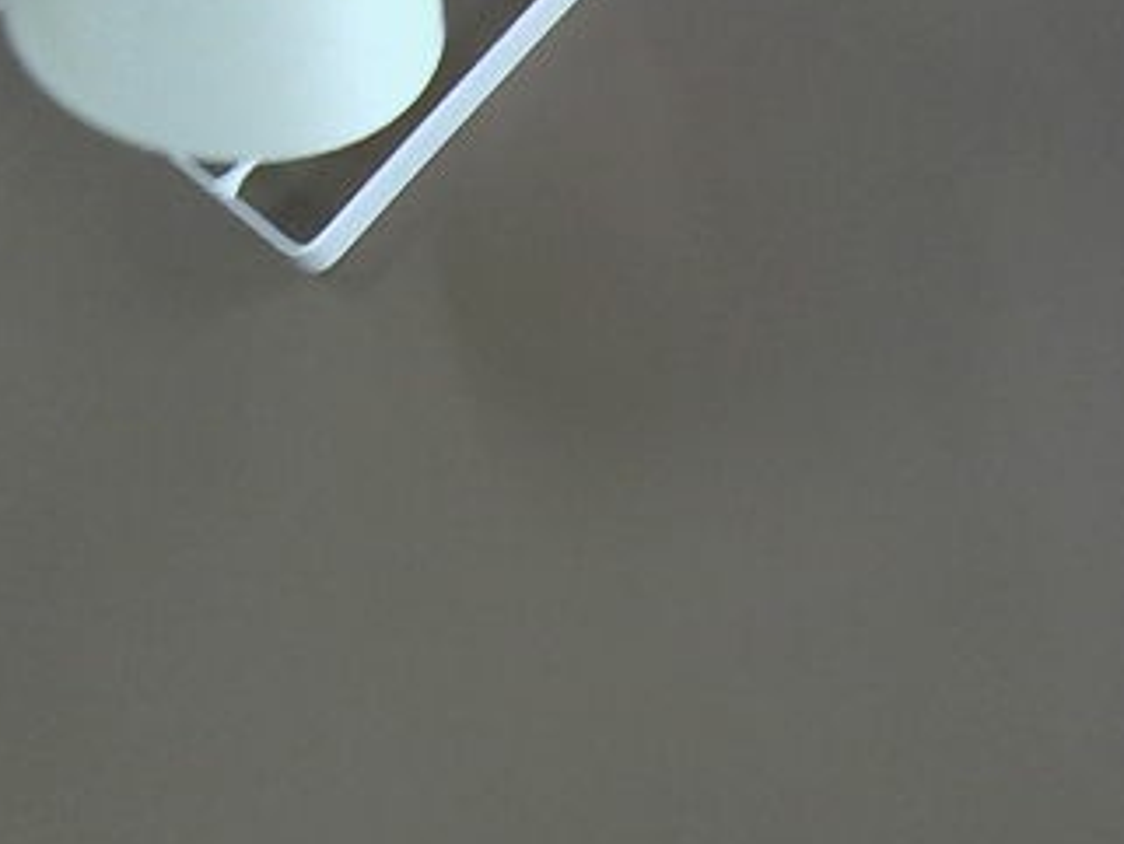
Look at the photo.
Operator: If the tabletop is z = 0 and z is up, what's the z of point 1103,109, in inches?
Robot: It's 0.0 in up.
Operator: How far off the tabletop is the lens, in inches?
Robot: The camera is at 14.8 in.
